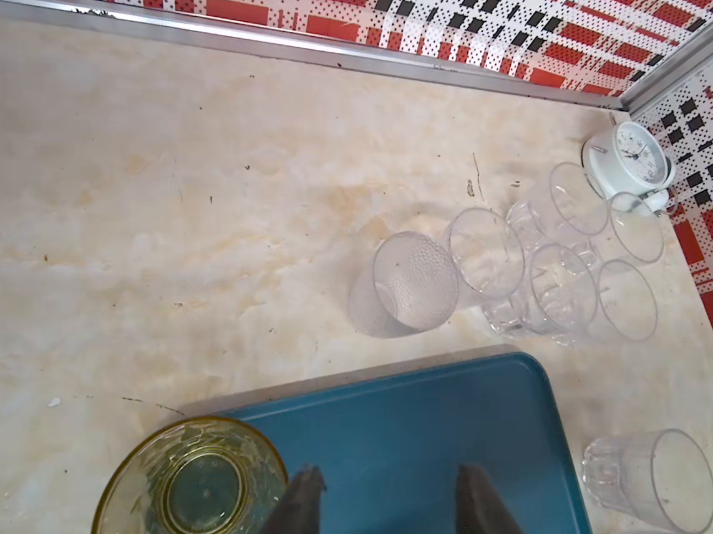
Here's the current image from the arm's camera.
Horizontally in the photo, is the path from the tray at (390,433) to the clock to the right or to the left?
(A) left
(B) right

B

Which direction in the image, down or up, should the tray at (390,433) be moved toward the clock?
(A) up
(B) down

A

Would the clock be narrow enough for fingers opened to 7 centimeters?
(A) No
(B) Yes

A

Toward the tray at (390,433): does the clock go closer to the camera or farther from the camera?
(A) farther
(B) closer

B

